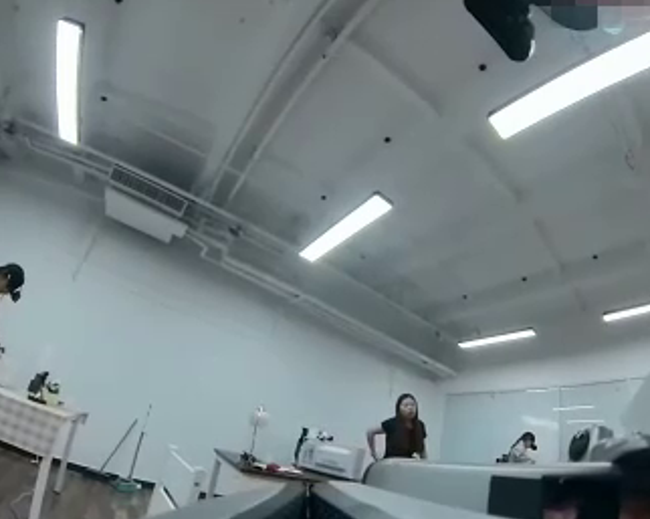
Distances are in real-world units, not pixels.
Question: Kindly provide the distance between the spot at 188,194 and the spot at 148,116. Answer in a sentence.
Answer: The distance from the spot at 188,194 to the spot at 148,116 is 96cm.

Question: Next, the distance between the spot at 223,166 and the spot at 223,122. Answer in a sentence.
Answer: The 3D distance between the spot at 223,166 and the spot at 223,122 comes to 47cm.

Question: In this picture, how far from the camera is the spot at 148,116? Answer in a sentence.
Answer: From the lens, the spot at 148,116 is about 285cm away.

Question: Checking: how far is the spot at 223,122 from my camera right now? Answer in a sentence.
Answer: The camera sees the spot at 223,122 at a depth of 290cm.

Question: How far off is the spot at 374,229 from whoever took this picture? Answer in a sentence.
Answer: Relative to the camera, the spot at 374,229 sits at a depth of 417cm.

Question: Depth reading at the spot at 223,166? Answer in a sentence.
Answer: In camera coordinates, the spot at 223,166 has a depth of 317cm.

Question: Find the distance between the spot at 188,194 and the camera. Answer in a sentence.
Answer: From where the picture was taken, the spot at 188,194 is about 300cm away.

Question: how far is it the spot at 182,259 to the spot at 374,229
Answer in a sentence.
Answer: Going straight from the spot at 182,259 to the spot at 374,229 covers 259cm.

